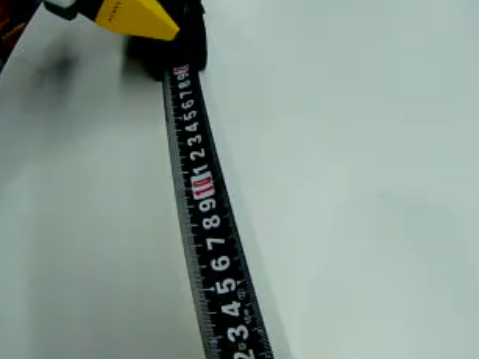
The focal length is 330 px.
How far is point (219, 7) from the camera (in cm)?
25.8
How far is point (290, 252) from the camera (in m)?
0.155
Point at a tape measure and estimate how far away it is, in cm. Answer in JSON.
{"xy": [233, 331], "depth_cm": 12.4}
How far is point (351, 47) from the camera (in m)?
0.224
